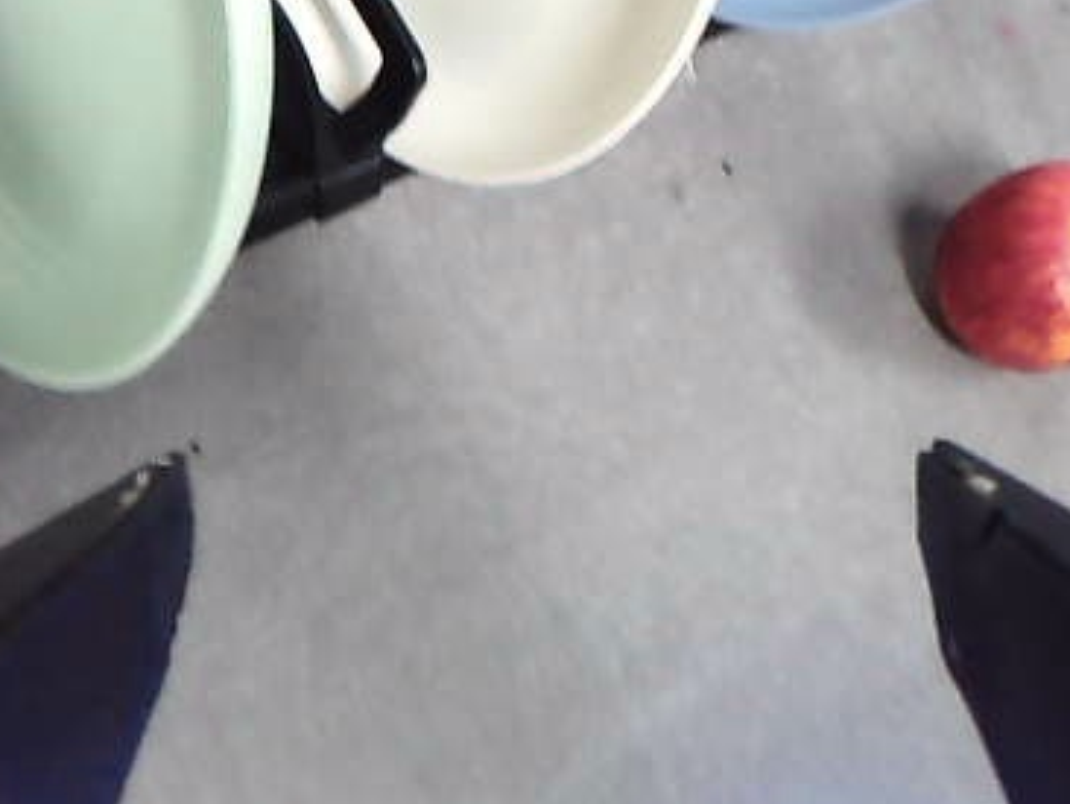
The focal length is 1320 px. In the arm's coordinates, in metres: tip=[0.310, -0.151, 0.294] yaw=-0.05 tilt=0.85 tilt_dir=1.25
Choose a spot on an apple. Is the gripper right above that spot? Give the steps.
Apple: at (1050, 264)
Spot straight below the gripper: (272, 737)
Error right in the image ≈ 0.241 m
Error up in the image ≈ 0.150 m
Image right, in the arm's axes = (cos(yaw), sin(yaw)) = (cos(-0.05), sin(-0.05)) = (0.999, -0.050)
Image up, in the arm's axes = (-sin(yaw), cos(yaw)) = (0.050, 0.999)
Move = error right × image right + error up × image up = 0.241 × (0.999, -0.050) + 0.150 × (0.050, 0.999) = (0.248, 0.138) m
New position = tip + move = (0.310, -0.151) + (0.248, 0.138) = (0.558, -0.013) m
Distance to move = √(0.248² + 0.138²) = 0.284 m
Lined up (within 0.02 m)? 0.284 ≥ 0.02, so no
